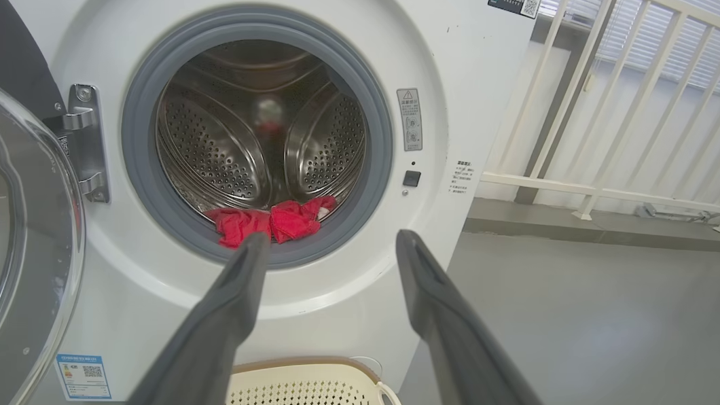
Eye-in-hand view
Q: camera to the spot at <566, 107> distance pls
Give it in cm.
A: roughly 154.1 cm
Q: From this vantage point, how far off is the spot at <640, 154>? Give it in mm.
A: roughly 1711 mm
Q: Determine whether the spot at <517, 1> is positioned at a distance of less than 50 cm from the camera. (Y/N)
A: Y
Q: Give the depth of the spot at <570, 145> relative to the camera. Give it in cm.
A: roughly 170.4 cm
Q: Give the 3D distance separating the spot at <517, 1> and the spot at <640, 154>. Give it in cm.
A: roughly 178.8 cm
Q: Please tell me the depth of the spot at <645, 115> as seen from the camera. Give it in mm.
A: roughly 1623 mm
